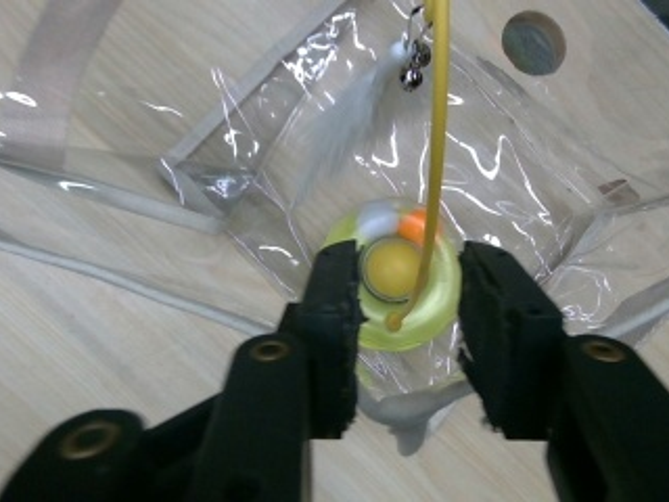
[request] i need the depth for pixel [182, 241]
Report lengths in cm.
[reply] 30.1
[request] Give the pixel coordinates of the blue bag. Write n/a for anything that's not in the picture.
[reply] n/a
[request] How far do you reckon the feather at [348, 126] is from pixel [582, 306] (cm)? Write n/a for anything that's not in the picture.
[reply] 20.6
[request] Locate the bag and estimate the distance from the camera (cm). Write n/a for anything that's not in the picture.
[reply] [245, 176], 30.3 cm
